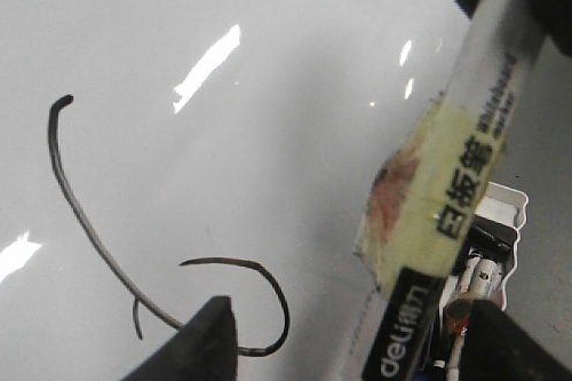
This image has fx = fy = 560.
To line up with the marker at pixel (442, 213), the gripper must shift right.
